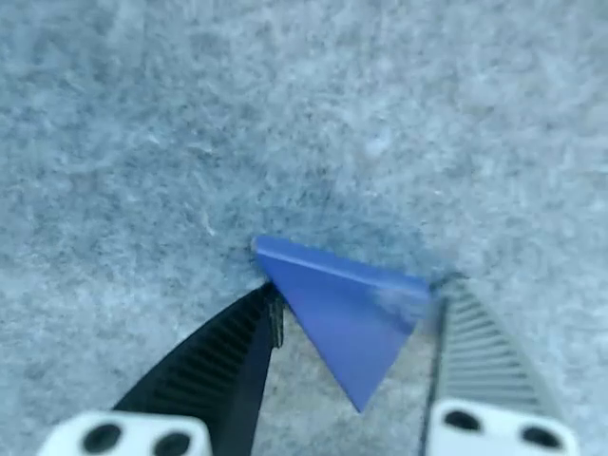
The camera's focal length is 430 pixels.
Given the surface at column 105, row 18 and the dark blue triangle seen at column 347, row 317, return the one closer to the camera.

the surface at column 105, row 18

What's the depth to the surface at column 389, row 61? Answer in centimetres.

approximately 9 cm

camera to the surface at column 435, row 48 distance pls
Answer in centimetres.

approximately 9 cm

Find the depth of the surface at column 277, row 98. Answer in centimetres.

approximately 10 cm

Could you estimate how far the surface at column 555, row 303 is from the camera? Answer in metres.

approximately 0.12 m

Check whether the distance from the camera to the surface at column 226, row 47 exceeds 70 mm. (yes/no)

yes

